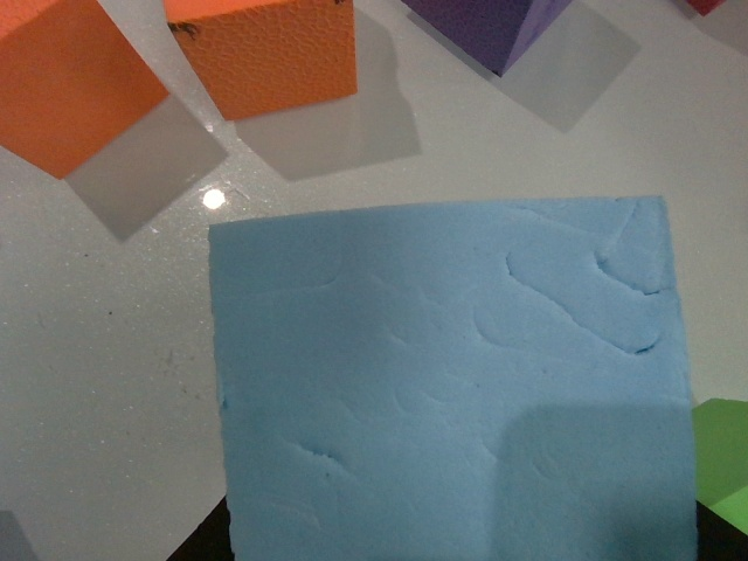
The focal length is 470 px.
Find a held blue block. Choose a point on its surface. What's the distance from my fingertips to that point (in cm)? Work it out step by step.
Where the fingertips would meet: at (414, 385), depth ≈ 10.2 cm
Held blue block: at (456, 387), depth ≈ 6.2 cm
Forward = object depth − fingertip depth = 6.2 − 10.2 = -4.0 cm
Right of the fingertips ≈ 0.2 cm
Down from the fingertips ≈ -0.8 cm
Straight-line distance = √(forward² + right² + down²) = √((-4.0)² + 0.2² + (-0.8)²) = 4.1 cm
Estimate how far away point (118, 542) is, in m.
0.17
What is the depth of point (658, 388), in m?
0.06
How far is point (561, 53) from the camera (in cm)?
21.4
